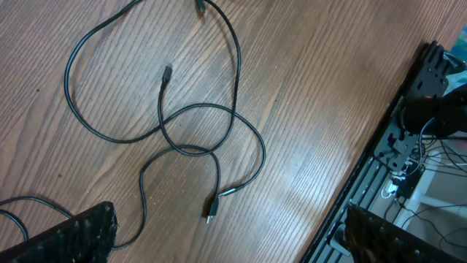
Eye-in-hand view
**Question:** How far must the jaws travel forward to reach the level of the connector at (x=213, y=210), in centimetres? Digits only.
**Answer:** 20.8

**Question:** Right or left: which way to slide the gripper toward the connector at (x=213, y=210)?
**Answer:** left

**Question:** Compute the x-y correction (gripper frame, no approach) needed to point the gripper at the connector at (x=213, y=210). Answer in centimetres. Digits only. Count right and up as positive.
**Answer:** -3.3, -20.2

